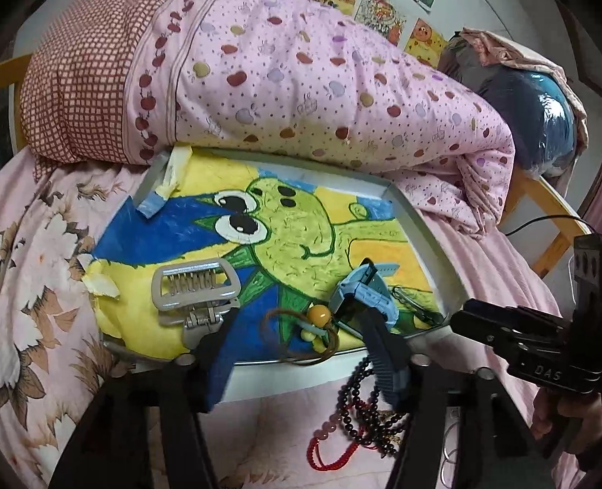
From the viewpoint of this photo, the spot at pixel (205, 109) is 21.1 cm away.
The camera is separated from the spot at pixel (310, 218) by 28.9 cm.
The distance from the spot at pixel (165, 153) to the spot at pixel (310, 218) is 19.4 cm.
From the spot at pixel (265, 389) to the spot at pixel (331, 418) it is 5.2 cm.
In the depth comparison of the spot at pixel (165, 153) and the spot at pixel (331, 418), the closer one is the spot at pixel (331, 418).
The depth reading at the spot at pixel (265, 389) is 14.2 cm.
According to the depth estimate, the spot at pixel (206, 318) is 14.3 cm from the camera.
